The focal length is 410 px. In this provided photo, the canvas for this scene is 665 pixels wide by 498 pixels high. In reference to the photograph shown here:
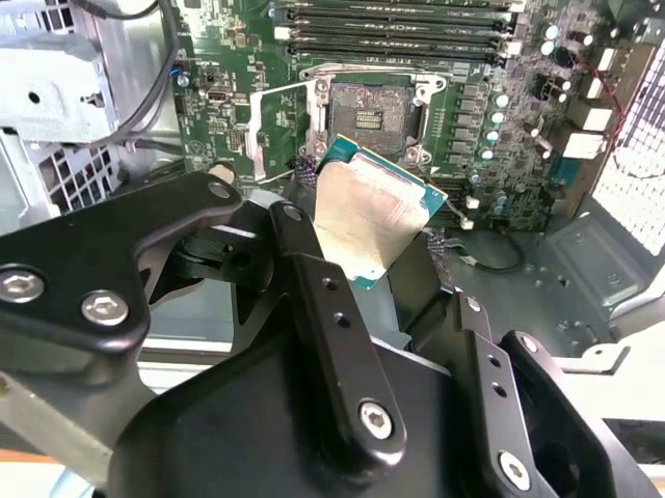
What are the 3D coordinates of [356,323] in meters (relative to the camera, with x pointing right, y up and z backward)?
(0.005, -0.015, -0.080)

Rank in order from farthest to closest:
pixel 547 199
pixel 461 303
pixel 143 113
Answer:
pixel 547 199
pixel 143 113
pixel 461 303

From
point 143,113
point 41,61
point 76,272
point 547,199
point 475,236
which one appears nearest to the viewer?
point 76,272

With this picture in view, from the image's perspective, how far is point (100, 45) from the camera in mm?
293

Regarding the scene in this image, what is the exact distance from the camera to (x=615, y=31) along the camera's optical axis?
258mm

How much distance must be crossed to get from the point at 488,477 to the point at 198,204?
7.7cm

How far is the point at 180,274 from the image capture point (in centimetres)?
10.1

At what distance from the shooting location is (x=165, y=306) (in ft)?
0.848

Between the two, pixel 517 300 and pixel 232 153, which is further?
pixel 232 153

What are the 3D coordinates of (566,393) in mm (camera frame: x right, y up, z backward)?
(56, -35, -96)

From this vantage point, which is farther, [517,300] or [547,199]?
[547,199]

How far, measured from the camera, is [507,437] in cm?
7.2

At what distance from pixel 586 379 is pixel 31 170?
354 mm

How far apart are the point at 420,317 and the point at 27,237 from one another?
10.3cm

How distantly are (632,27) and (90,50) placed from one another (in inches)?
12.59

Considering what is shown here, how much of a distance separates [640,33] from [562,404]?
10.30 inches

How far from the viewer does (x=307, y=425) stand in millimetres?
64

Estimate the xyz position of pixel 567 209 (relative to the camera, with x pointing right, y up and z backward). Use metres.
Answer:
(0.183, 0.029, -0.317)

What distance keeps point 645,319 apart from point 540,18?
19.5cm

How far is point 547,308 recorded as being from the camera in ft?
0.913

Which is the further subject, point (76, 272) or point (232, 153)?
point (232, 153)

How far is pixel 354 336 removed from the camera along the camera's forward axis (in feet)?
0.250

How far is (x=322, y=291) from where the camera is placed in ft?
0.273
